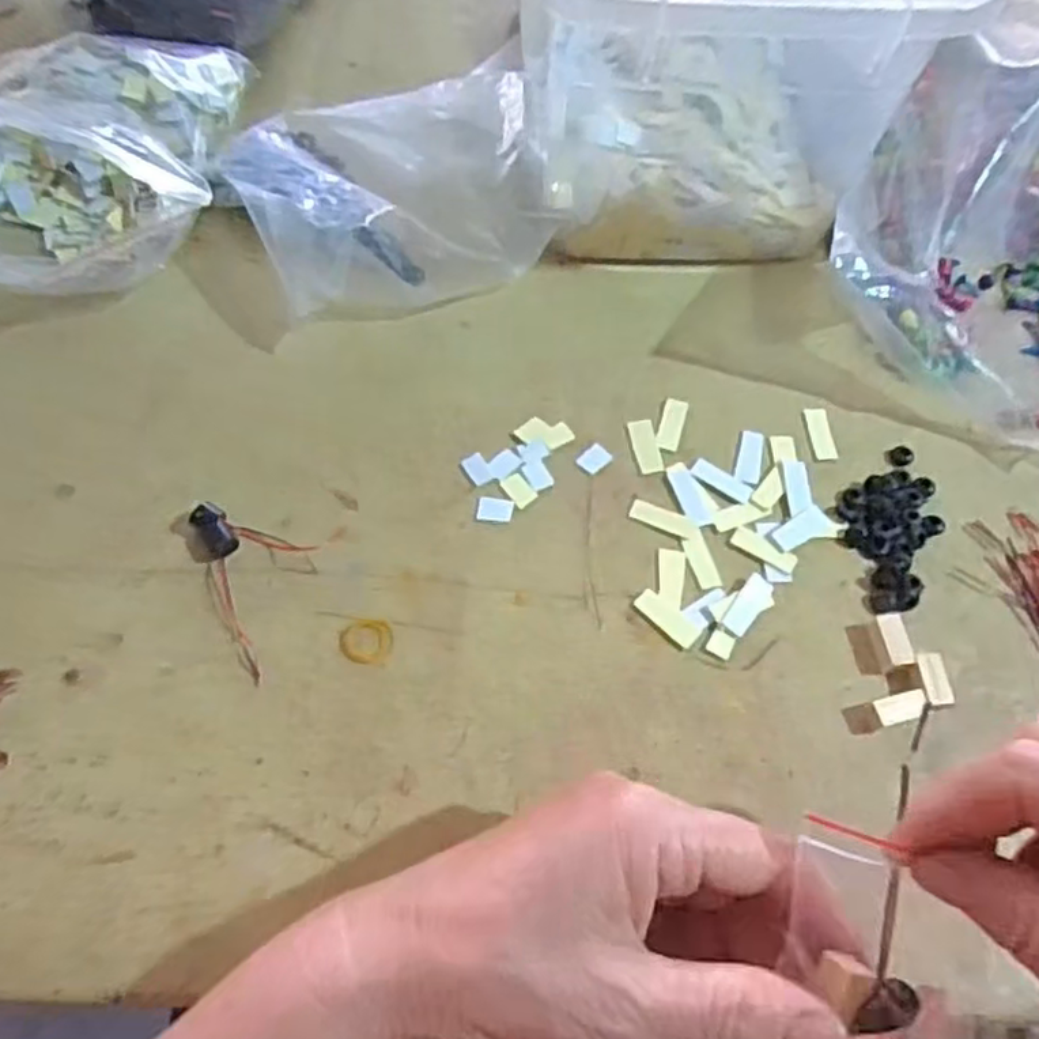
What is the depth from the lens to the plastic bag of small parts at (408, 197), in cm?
42.7
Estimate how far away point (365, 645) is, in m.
0.34
